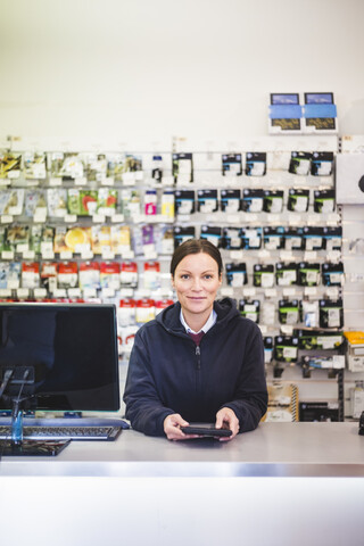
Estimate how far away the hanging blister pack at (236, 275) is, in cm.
431.2
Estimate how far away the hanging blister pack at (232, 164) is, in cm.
429.3
